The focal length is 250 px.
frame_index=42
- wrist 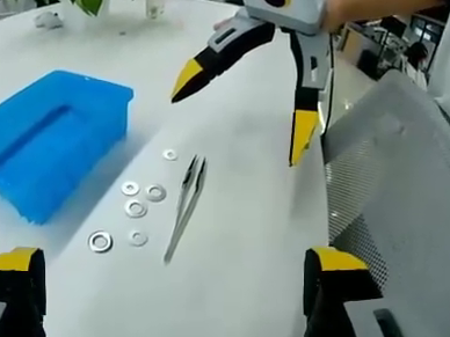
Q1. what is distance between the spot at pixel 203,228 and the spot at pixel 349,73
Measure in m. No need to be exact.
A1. 4.62 metres

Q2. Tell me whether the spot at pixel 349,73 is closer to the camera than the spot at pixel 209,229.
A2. no

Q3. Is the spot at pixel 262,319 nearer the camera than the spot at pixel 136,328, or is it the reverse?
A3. the spot at pixel 136,328

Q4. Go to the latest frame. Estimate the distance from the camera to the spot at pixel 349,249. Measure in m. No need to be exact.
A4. 0.24 metres

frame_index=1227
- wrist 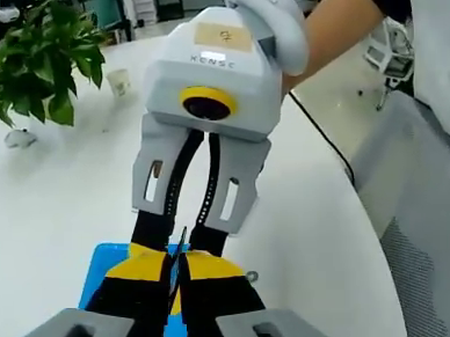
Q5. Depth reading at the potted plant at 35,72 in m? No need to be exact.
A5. 0.32 metres

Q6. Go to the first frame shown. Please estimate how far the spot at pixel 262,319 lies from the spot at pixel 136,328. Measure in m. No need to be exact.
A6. 0.09 metres

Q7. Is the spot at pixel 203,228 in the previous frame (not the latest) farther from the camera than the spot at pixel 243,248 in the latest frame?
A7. no

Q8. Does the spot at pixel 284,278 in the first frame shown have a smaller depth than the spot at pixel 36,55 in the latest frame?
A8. yes

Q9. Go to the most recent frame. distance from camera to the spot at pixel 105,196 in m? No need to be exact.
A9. 0.38 metres

